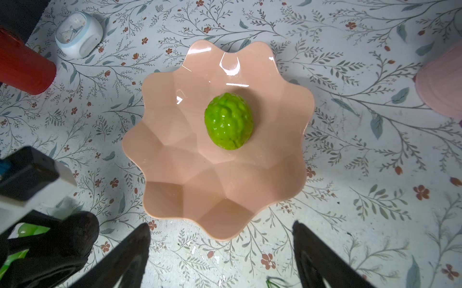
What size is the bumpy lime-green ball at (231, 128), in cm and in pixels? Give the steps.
Real size ≈ 7.0 cm
Edges: (221, 95), (237, 148)
Size in pixels = √((237 − 221)² + (148 − 95)²) = 55 px
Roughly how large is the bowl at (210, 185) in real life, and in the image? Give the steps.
Real size ≈ 23.6 cm
Edges: (145, 190), (294, 84)
Size in pixels = √((294 − 145)² + (190 − 84)²) = 183 px
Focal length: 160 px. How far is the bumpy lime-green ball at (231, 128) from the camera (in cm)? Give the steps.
Distance = focal length × real size / size in pixels = 160 × 7.0 / 55 = 20.4 cm
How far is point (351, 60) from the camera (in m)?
0.26
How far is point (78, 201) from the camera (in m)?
0.30
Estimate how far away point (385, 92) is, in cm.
23.7
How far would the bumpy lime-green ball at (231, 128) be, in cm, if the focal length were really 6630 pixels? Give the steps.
Distance = focal length × real size / size in pixels = 6630 × 7.0 / 55 = 843.8 cm
